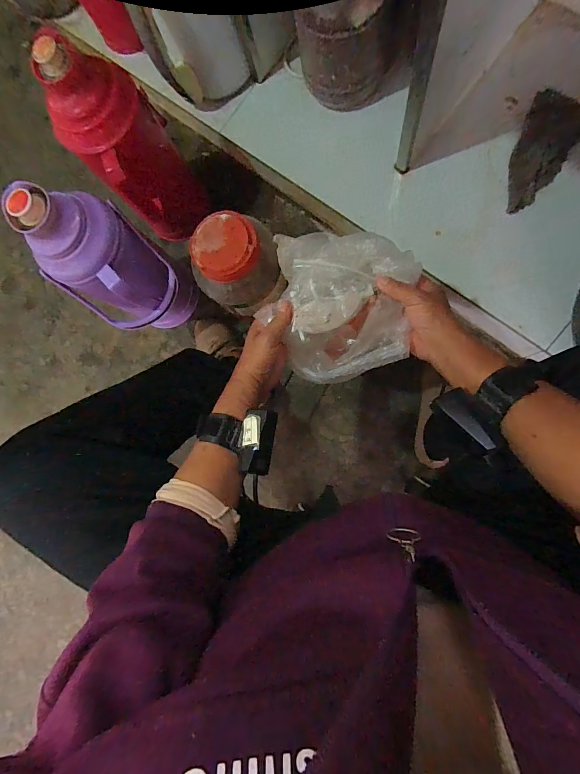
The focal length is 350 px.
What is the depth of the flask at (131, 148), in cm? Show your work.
Edge pixels: (30, 47), (206, 216)
Real size ≈ 46.3 cm
Size in the image = sqrt((206 - 30)^2 + (216 - 47)^2) = 244 px
Distance from the camera = focal length * real size / size in the image = 350 * 46.3 / 244 = 66.4 cm
